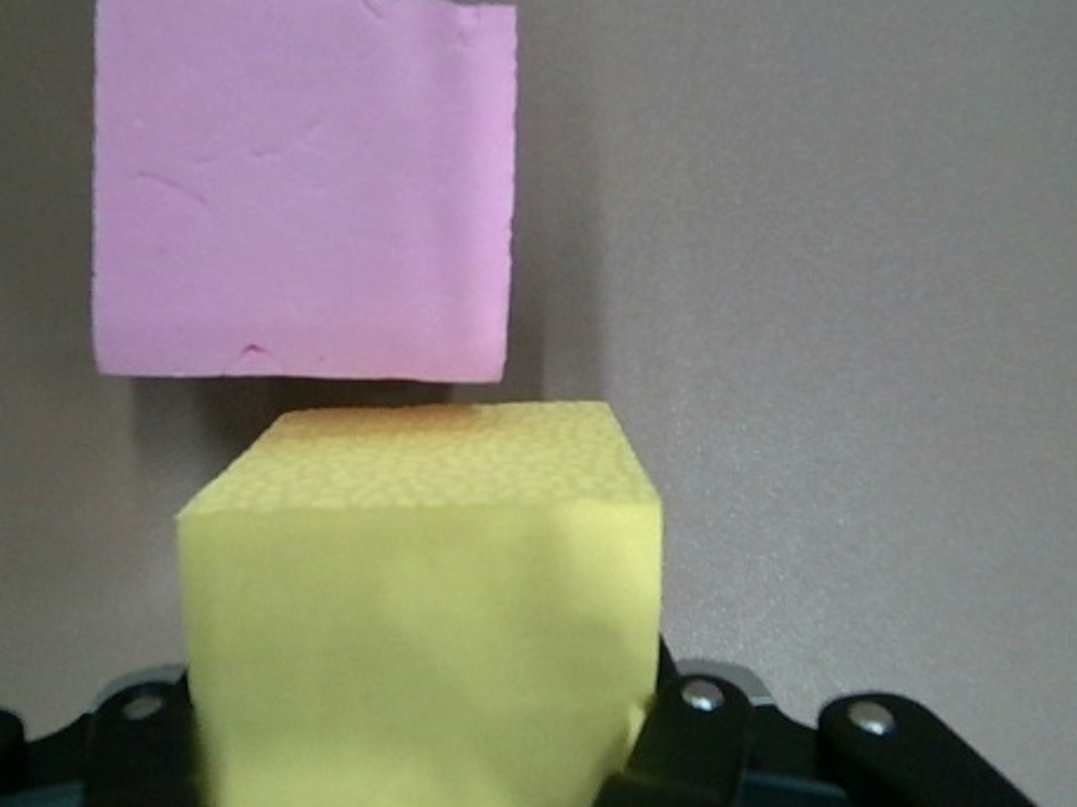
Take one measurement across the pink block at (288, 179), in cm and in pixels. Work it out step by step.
Physical span: about 6.4 cm
Opposite edges: (95, 175), (513, 184)
Span in the image = sqrt((513 - 95)^2 + (184 - 175)^2) = 418 px
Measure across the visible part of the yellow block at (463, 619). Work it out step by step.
Physical span: about 5.7 cm
Opposite edges: (186, 619), (658, 619)
Span in the image = 658 - 186 = 472 px
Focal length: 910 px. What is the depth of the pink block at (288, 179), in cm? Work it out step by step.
Distance = focal length * physical span / span in the image = 910 * 6.4 / 418 = 13.9 cm
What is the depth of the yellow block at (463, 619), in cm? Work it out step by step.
Distance = focal length * physical span / span in the image = 910 * 5.7 / 472 = 11.0 cm
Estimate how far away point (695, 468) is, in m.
0.20
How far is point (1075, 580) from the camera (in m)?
0.21
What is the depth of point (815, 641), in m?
0.21
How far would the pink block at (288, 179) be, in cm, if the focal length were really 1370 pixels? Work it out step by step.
Distance = focal length * physical span / span in the image = 1370 * 6.4 / 418 = 21.0 cm
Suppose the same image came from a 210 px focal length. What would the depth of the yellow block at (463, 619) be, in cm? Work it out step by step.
Distance = focal length * physical span / span in the image = 210 * 5.7 / 472 = 2.5 cm
